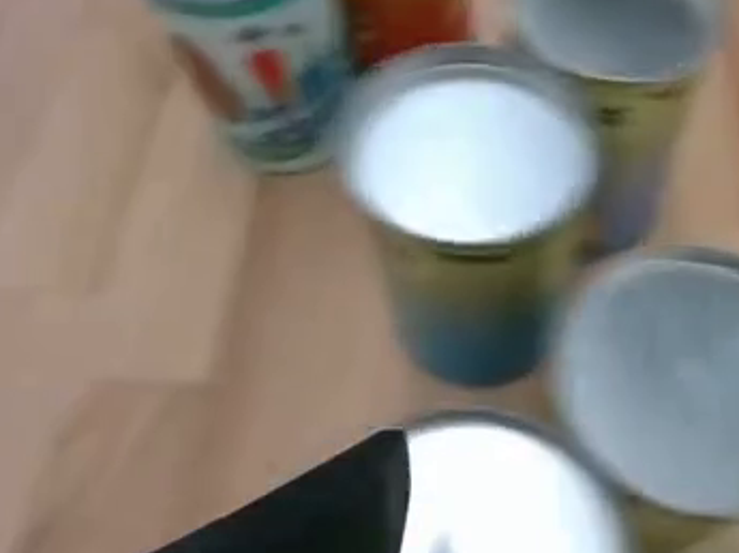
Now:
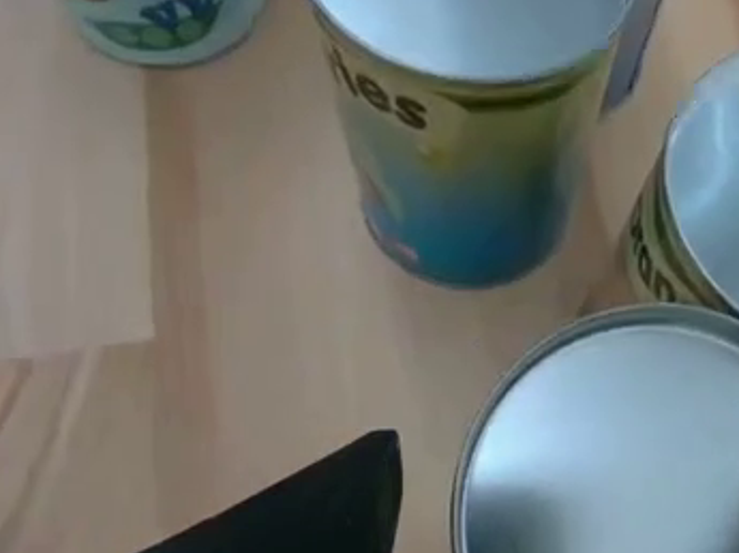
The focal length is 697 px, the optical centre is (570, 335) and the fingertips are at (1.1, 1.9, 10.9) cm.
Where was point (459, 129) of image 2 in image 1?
[442, 271]
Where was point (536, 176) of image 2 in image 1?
[508, 311]
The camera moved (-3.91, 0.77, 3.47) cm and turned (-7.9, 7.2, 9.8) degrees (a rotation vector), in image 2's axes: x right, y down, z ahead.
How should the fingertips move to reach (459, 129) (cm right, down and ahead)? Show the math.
Same point in image 1: (442, 271)
Lens distortion: small
Corrected for the turn = (442, 271) rotated by (7.9, -7.2, -9.8) degrees = (327, 201)
Parallax in x = 327 - 459 = -132 px
Pixels from centre = 327 - 570 = -243 px
Depth = (focal length * move right - pixels from centre * move ahead) / parallax = (697 * (-3.91) - (-243) * 3.47) / (-132) = (-2725.27 - (-843.21)) / (-132) = -1882.06 / (-132) = 14.3 cm
Right of the camera = (x - centre x) * depth / focal length = (459 - 570) * 14.3 / 697 = -2.3 cm
Down from the camera = (y - centre y) * depth / focal length = (129 - 335) * 14.3 / 697 = -4.2 cm
Offset = (right, down, depth) - fingertips = (-2.3, -4.2, 14.3) - (1.1, 1.9, 10.9) = (-3.4, -6.1, 3.4) cm
Between the fingers? no
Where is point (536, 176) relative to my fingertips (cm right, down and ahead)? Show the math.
Same point in image 1: (508, 311)
Lens distortion: small
Corrected for the turn = (508, 311) rotated by (7.9, -7.2, -9.8) degrees = (405, 232)
Parallax in x = 405 - 536 = -131 px
Pixels from centre = 405 - 570 = -165 px
Depth = (focal length * move right - pixels from centre * move ahead) / parallax = (697 * (-3.91) - (-165) * 3.47) / (-131) = (-2725.27 - (-572.55)) / (-131) = -2152.72 / (-131) = 16.4 cm
Right of the camera = (x - centre x) * depth / focal length = (536 - 570) * 16.4 / 697 = -0.8 cm
Down from the camera = (y - centre y) * depth / focal length = (176 - 335) * 16.4 / 697 = -3.7 cm
Offset = (right, down, depth) - fingertips = (-0.8, -3.7, 16.4) - (1.1, 1.9, 10.9) = (-1.9, -5.6, 5.5) cm
Between the fingers? no
